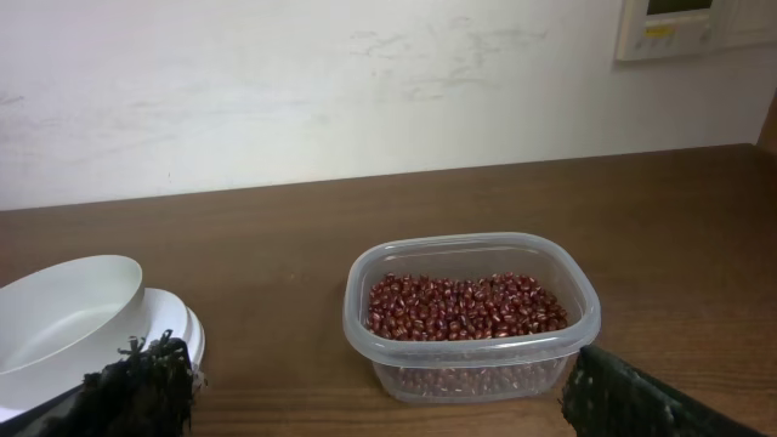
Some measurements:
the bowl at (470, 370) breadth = 15 centimeters
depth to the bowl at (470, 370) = 24 centimeters
